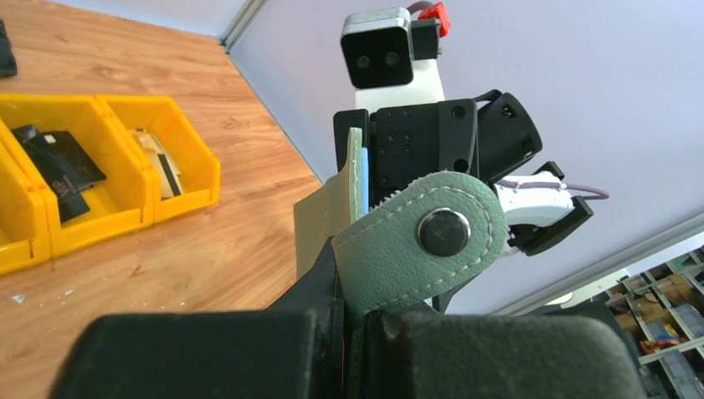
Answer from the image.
- camera range to the spot at pixel [373, 270]: 7.9 cm.
- est. distance the spot at pixel [311, 18] to the spot at pixel [87, 218]: 70.8 cm.
- farther from viewpoint the spot at pixel [461, 384] vs the spot at pixel [261, 40]: The spot at pixel [261, 40].
- dist the spot at pixel [461, 384] to the spot at pixel [261, 40]: 109.2 cm.
